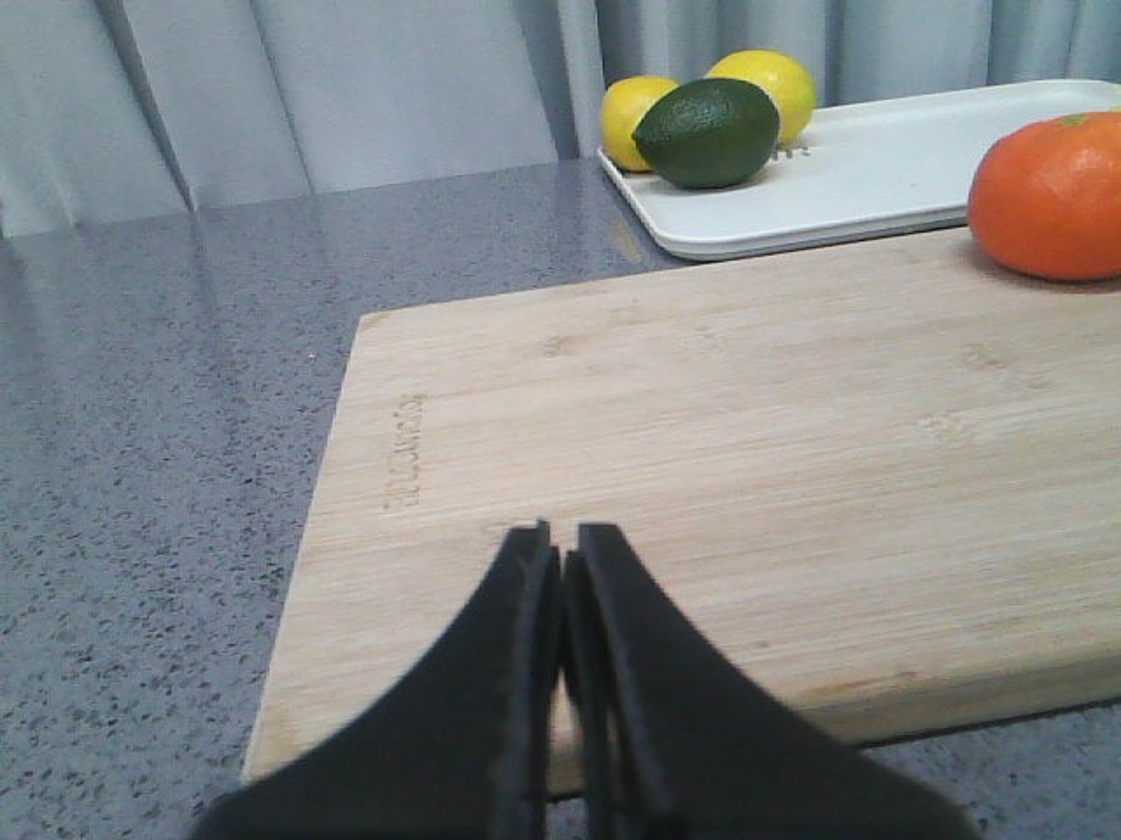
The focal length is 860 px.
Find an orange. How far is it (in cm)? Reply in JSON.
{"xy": [1044, 193], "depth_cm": 30.4}
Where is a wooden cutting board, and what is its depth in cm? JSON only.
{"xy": [853, 445], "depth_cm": 23.9}
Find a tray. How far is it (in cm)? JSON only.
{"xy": [881, 167], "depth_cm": 53.6}
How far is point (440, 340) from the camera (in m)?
0.337
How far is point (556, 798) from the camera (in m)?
0.163
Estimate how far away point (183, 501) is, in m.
0.282
